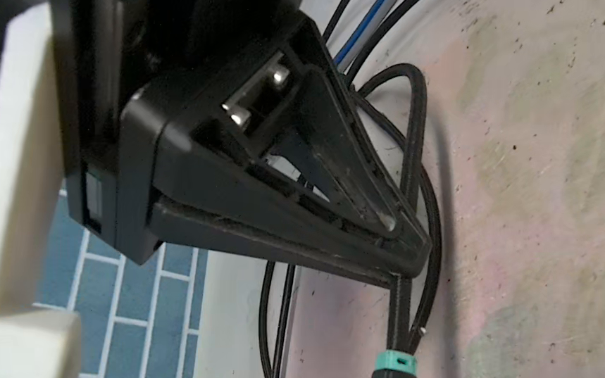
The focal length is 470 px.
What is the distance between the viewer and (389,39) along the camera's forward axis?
36.3 centimetres

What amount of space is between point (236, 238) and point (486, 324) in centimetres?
12.9

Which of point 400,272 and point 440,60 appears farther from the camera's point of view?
point 440,60

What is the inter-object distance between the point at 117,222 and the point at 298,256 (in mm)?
55

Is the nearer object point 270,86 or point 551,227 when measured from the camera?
point 270,86

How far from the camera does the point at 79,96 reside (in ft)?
0.41

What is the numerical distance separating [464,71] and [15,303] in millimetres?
245

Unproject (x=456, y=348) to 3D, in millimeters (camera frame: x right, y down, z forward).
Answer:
(76, 73, 215)

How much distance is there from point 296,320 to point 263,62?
0.26 meters

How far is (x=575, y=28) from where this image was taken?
213mm

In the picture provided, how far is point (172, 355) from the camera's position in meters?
0.57

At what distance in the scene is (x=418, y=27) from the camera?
333 millimetres

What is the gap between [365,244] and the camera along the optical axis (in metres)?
0.14

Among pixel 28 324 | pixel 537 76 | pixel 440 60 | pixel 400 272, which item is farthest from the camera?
pixel 440 60

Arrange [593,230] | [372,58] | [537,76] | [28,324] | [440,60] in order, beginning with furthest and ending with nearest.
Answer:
1. [372,58]
2. [440,60]
3. [537,76]
4. [593,230]
5. [28,324]

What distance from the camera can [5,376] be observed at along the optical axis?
0.09 meters

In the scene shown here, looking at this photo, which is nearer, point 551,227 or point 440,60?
point 551,227

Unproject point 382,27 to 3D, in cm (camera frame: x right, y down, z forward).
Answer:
(5.9, -10.4, 35.2)

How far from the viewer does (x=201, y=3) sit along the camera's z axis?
11.7 cm

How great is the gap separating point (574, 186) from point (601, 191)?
1.2 cm

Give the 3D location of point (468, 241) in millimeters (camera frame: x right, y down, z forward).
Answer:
(85, 26, 231)

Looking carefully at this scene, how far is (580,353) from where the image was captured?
16.0 cm

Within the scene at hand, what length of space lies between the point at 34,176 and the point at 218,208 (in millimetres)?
40
